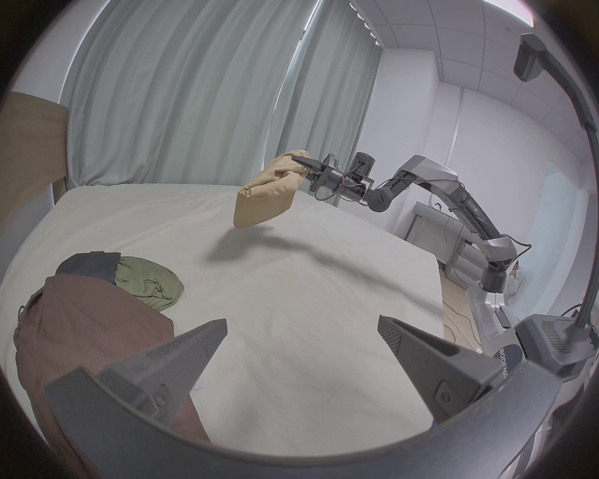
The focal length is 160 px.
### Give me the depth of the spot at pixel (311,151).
approximately 62.2 inches

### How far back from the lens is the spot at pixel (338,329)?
approximately 11.2 inches

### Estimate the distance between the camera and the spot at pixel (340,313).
approximately 12.7 inches

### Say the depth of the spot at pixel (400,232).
approximately 91.2 inches

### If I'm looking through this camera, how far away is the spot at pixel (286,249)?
approximately 19.9 inches

